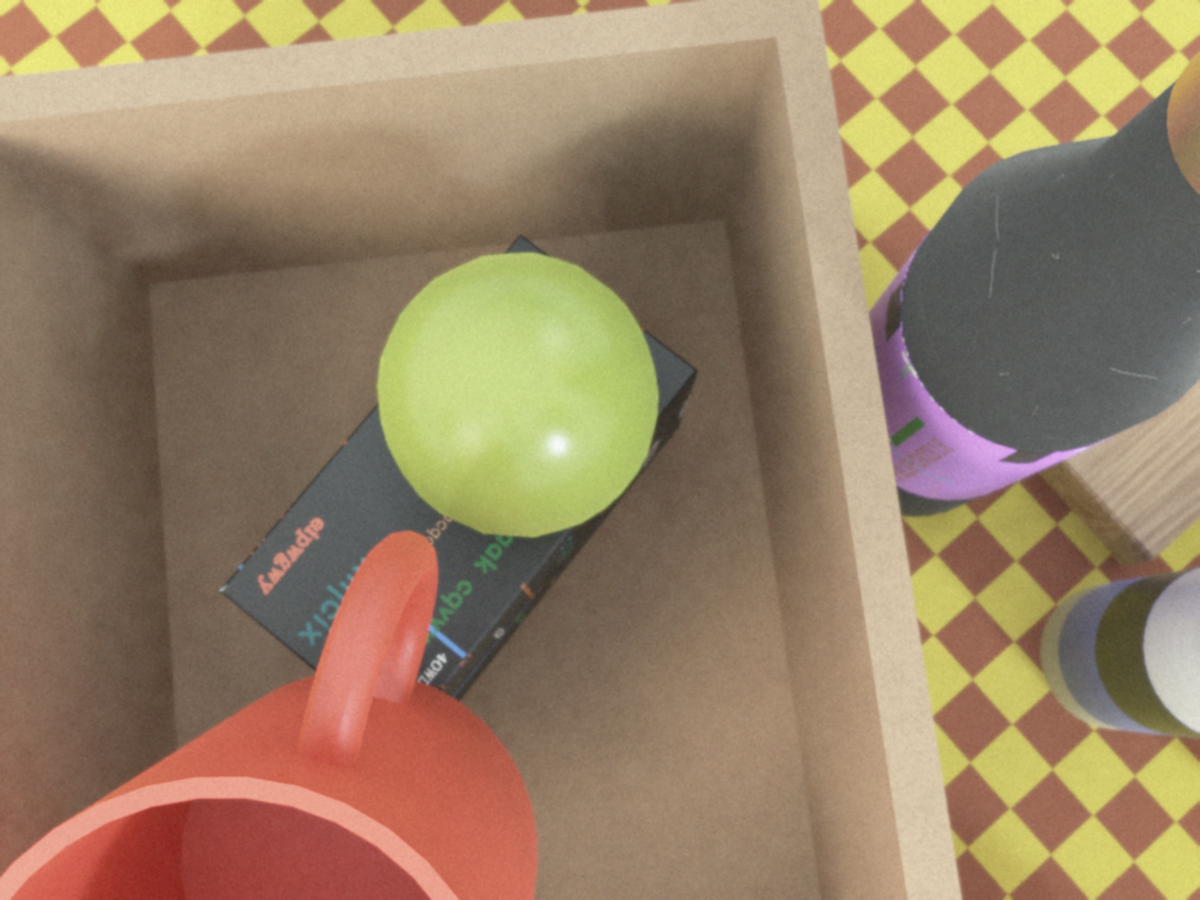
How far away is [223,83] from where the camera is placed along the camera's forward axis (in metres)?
0.28

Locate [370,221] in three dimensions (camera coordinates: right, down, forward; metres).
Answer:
(-0.065, -0.065, 0.369)

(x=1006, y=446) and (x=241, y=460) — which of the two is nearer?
(x=1006, y=446)

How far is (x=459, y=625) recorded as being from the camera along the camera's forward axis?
0.31m

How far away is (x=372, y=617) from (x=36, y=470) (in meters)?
0.13

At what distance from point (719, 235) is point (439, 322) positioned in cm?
16.2

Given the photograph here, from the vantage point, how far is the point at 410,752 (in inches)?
9.28

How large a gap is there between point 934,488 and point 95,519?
8.53 inches

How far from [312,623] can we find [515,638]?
0.09 meters

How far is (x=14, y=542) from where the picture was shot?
0.28m

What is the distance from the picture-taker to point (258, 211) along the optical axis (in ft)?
1.15

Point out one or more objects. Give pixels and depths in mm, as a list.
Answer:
- mug (382, 792): 204 mm

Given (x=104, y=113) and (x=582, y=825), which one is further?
(x=582, y=825)

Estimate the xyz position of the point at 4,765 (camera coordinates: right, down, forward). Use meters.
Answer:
(-0.122, 0.065, 0.266)

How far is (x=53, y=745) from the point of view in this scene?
291mm

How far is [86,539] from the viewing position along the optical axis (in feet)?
1.06

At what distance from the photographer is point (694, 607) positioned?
0.38m

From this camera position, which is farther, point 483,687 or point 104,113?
point 483,687
